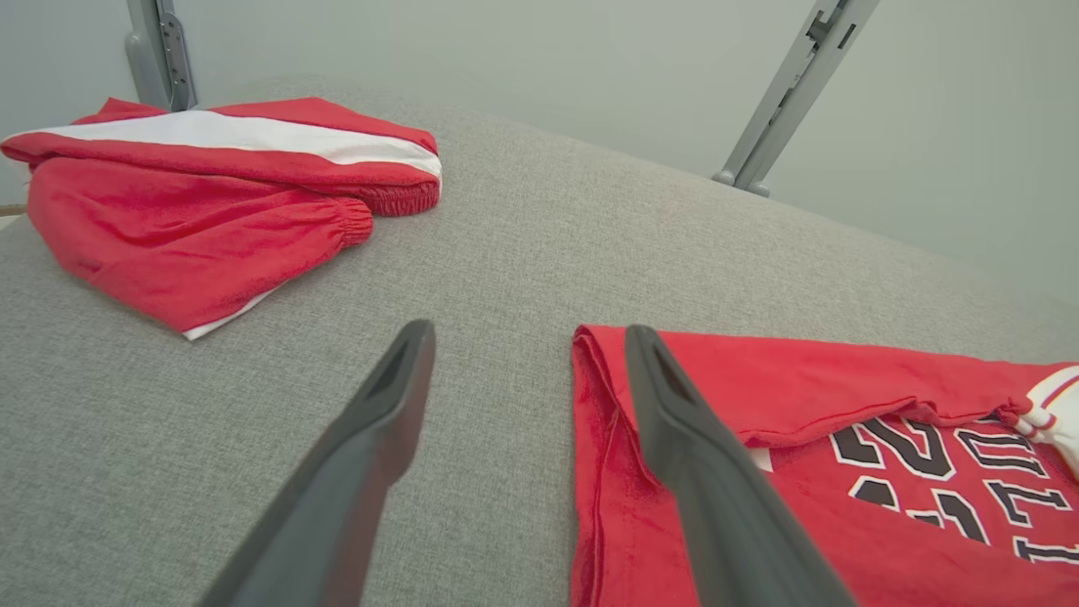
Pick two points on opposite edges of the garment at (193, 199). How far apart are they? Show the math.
Physical size ≈ 19.0 cm
Edge pixels: (56, 256), (385, 122)
Size in pixels = √((385 − 56)² + (256 − 122)²) = 355 px
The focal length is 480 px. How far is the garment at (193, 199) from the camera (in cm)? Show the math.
Depth = focal length × physical size ÷ size in pixels = 480 × 19.0 ÷ 355 = 25.7 cm
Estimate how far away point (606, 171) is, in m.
0.425
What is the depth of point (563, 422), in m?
0.230
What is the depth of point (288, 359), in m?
0.221
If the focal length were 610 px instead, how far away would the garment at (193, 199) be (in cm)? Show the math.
Depth = focal length × physical size ÷ size in pixels = 610 × 19.0 ÷ 355 = 32.6 cm
